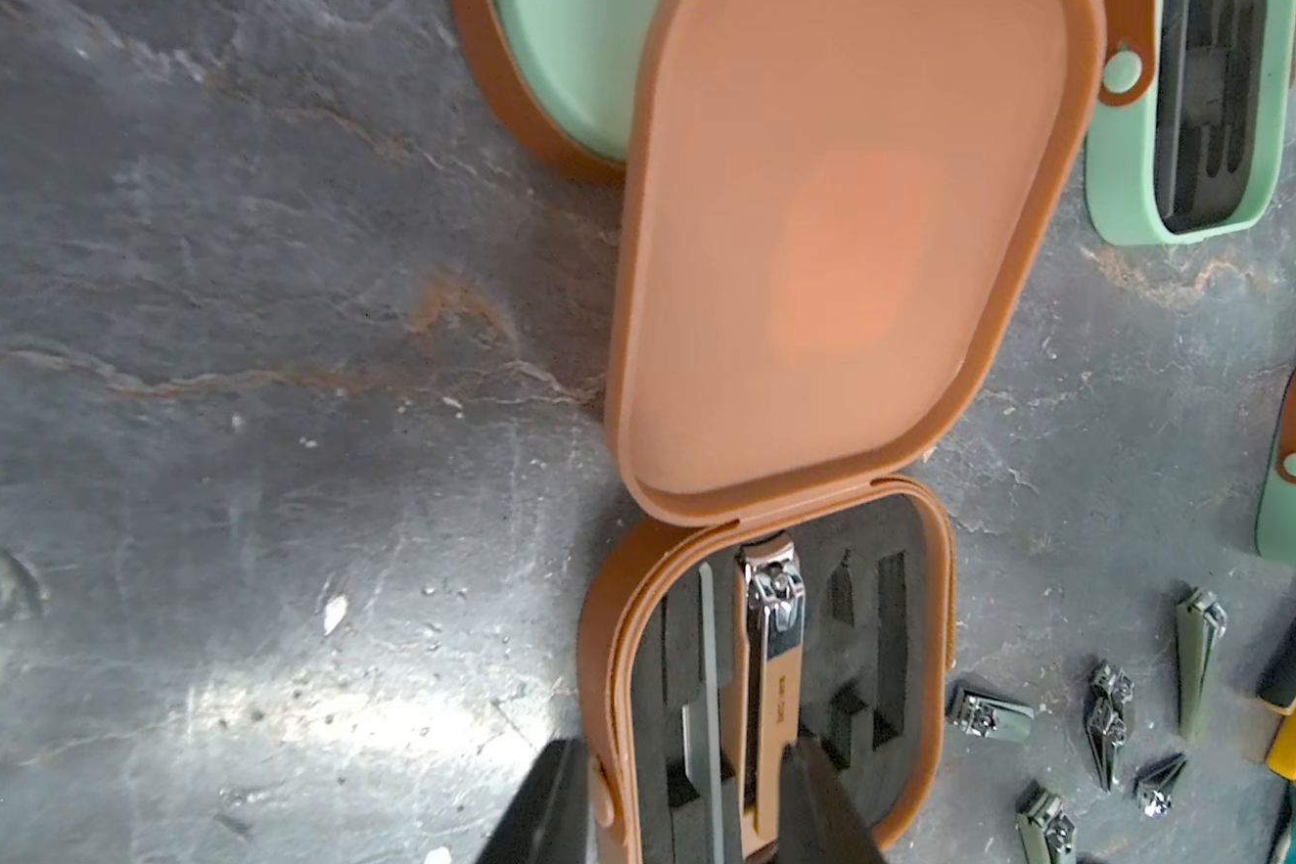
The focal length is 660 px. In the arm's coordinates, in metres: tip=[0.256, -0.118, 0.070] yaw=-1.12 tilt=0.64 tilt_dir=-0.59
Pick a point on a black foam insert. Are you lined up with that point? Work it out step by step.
Black foam insert: at (861, 546)
Spot straight below the gripper: (532, 616)
Gap right in the image ≈ 0.086 m
Gap up in the image ≈ 0.003 m
Image right, in the arm's axes = (cos(yaw), sin(yaw)) = (cos(-1.12), sin(-1.12)) = (0.436, -0.900)
Image up, in the arm's axes = (-sin(yaw), cos(yaw)) = (0.900, 0.436)
Move = gap right * image right + gap up * image up = 0.086 * (0.436, -0.900) + 0.003 * (0.900, 0.436) = (0.040, -0.076) m
Target = tip + move = (0.256, -0.118) + (0.040, -0.076) = (0.296, -0.194) m
Distance to move = sqrt(0.040^2 + (-0.076)^2) = 0.086 m
Lined up (within 0.02 m)? 0.086 >= 0.02, so no
